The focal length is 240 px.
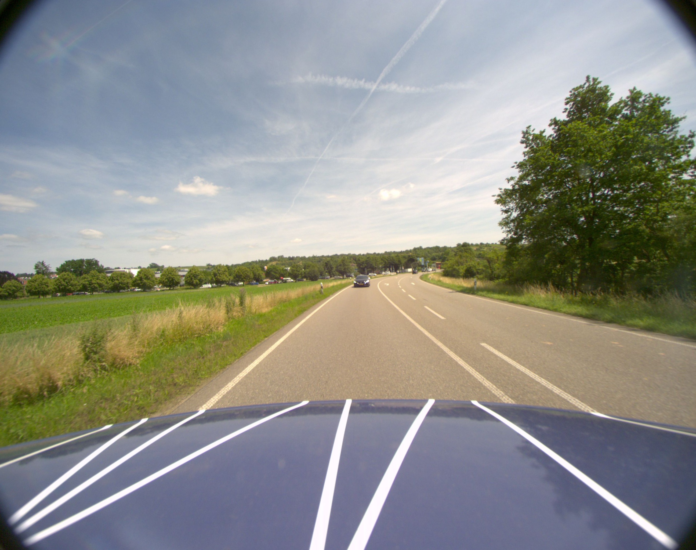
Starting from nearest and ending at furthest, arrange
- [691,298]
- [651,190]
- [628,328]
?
[628,328], [691,298], [651,190]

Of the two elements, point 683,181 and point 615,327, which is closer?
point 615,327

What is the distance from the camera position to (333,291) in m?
22.6

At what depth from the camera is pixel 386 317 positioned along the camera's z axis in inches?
360

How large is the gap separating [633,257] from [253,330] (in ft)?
69.2

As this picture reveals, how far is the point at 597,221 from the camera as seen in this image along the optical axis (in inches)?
586

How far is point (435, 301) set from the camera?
539 inches

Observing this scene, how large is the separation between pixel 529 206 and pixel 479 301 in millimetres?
10539

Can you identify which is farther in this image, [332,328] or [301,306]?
[301,306]

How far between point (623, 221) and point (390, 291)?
49.0ft

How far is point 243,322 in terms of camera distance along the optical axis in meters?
8.18

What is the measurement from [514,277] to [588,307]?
1756 cm

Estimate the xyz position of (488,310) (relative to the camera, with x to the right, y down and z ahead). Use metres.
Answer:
(5.81, 1.35, 10.22)

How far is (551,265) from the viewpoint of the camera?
18.4 m

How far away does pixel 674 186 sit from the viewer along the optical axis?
1396 cm

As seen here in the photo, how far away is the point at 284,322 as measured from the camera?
865cm

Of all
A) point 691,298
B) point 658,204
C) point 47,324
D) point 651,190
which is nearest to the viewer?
point 691,298

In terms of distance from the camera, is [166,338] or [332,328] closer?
[166,338]

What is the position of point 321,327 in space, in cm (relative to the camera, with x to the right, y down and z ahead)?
(-90, 158, 785)

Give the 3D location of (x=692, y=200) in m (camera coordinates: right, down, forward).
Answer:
(18.17, -4.10, 12.95)

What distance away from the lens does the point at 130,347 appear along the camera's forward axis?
542 centimetres

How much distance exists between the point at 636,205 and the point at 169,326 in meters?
22.4

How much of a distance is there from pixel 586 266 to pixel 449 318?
15516 millimetres
